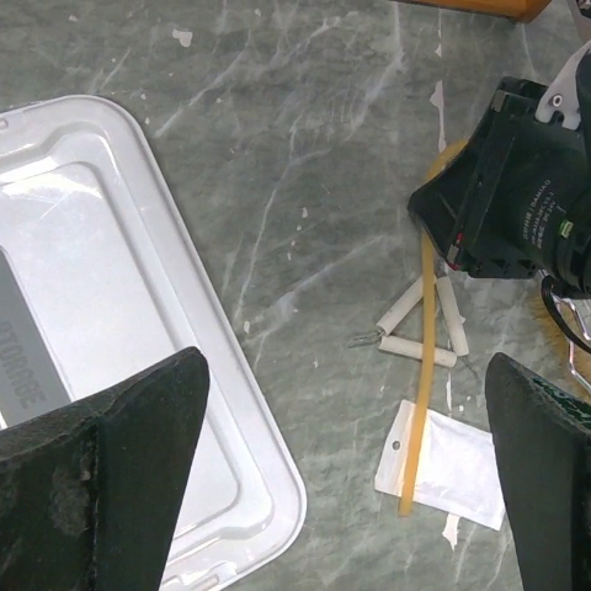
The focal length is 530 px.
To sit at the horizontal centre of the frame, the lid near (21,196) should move right.
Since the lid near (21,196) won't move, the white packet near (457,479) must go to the left in the image to meet it.
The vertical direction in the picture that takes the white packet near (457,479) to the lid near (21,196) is up.
